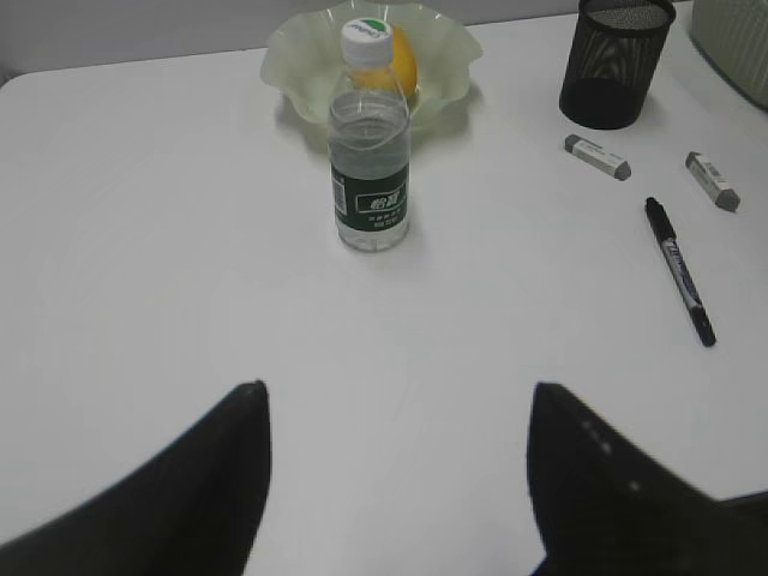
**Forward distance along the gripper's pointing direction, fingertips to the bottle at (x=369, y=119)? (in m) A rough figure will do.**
Around 0.29 meters.

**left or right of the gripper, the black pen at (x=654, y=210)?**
Right.

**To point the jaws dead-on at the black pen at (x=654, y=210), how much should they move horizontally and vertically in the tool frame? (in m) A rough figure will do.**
Right 0.21 meters, then down 0.06 meters.

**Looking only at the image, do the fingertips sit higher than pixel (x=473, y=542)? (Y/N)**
Y.

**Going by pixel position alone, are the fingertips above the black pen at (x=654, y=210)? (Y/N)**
N.

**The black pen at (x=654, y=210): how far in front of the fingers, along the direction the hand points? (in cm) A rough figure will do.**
Around 36 centimeters.

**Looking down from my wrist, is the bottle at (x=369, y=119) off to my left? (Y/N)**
Y.

